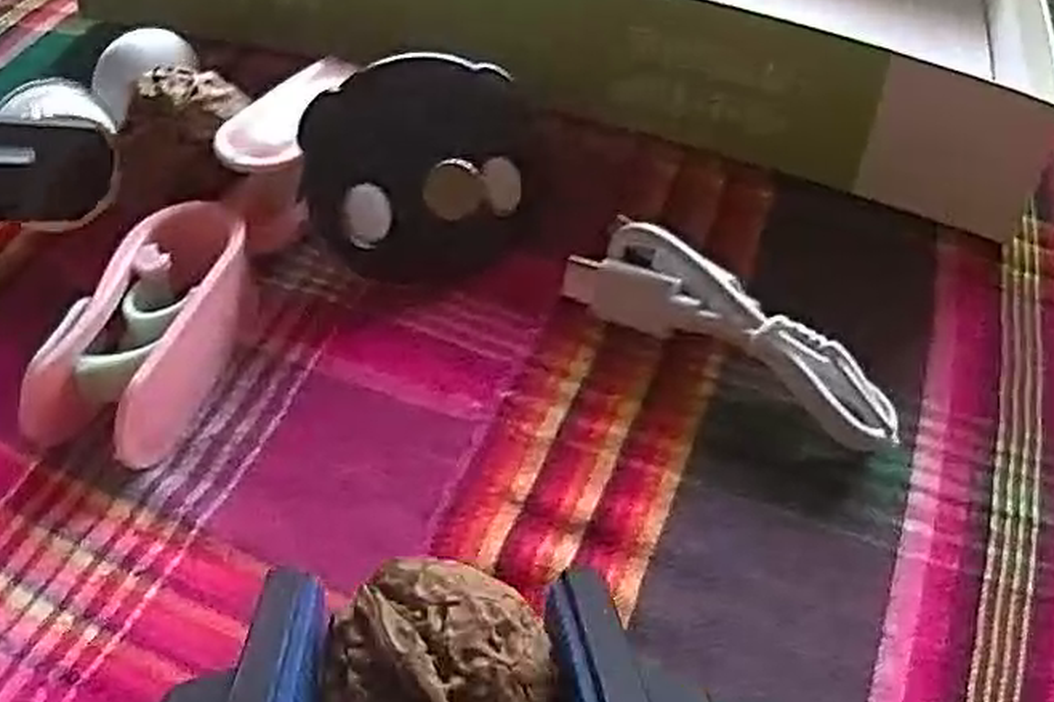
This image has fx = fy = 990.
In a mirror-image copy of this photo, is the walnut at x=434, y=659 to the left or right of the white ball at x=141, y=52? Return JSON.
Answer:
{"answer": "left"}
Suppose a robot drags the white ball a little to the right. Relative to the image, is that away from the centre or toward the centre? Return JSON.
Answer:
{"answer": "toward the centre"}
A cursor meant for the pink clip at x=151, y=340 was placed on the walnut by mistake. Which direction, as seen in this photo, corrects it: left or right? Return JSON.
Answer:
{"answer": "left"}
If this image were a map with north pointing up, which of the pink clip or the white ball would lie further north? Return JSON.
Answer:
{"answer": "the white ball"}
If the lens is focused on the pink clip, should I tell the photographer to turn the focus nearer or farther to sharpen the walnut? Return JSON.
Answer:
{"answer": "nearer"}
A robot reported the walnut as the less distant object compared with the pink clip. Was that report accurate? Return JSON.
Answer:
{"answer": "yes"}
